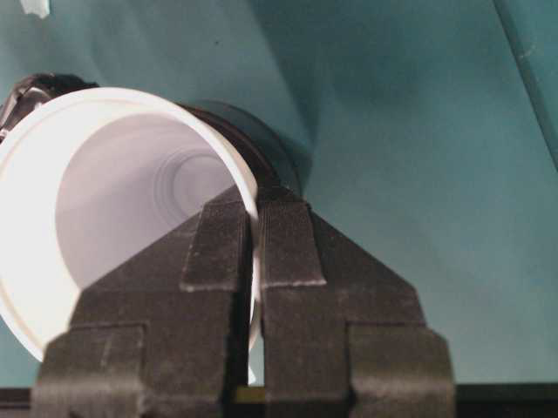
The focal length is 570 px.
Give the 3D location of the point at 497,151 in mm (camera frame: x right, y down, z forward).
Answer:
(89, -26, 227)

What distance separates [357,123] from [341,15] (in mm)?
42

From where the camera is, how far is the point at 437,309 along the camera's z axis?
24.6cm

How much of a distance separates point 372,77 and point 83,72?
11.4 cm

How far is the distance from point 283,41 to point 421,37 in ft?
0.175

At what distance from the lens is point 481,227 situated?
0.234 m

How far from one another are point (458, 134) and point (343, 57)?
0.055m

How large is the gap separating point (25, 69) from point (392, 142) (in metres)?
0.148

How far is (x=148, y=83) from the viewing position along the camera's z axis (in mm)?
224

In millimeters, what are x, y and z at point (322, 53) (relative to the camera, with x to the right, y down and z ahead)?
(18, -64, 221)

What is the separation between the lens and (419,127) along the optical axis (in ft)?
0.739

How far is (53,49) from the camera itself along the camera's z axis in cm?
22.0

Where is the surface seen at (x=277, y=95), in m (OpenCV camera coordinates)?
(0.001, -0.048, 0.225)

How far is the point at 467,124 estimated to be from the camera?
22.4cm

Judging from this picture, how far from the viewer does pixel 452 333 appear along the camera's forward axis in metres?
0.248

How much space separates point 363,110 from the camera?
226 millimetres

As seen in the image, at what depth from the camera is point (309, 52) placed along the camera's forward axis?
221 mm

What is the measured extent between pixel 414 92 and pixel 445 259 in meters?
0.071
